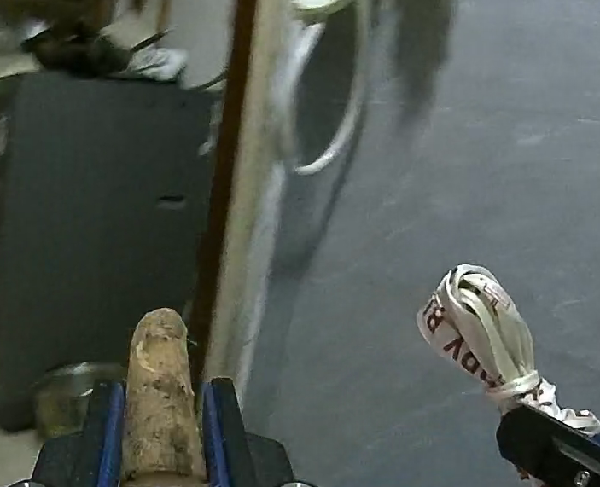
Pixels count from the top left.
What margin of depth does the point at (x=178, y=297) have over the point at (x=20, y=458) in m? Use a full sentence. The depth of the point at (x=178, y=297) minus the depth of the point at (x=20, y=458) comes out to 0.301 metres.
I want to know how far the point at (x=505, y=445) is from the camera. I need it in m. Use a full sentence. From the lens, the point at (x=505, y=445) is about 0.156 metres away.
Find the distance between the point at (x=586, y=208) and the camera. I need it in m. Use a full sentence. Relative to the camera, the point at (x=586, y=208) sits at a depth of 0.593 metres.
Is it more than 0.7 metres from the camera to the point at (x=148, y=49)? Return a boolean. True
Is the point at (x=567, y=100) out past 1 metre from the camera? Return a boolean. False
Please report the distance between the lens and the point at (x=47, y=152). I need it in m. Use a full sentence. The point at (x=47, y=152) sits 0.979 metres from the camera.
